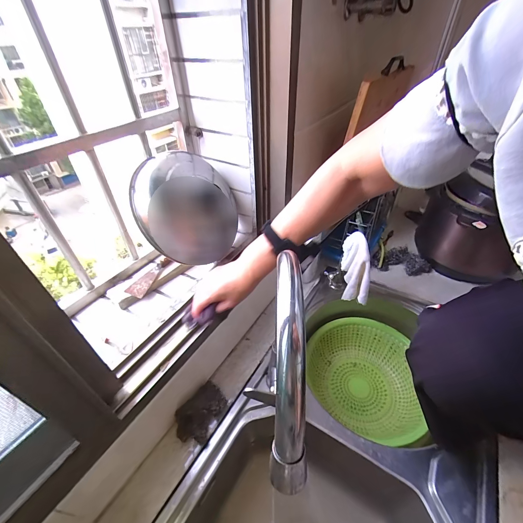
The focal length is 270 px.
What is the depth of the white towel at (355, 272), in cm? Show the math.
Endpoints: (358, 231), (358, 303)
Actual span ≈ 16.2 cm
Apparent span = 303 - 231 = 72 px
Depth = focal length × actual span / apparent span = 270 × 16.2 / 72 = 60.8 cm
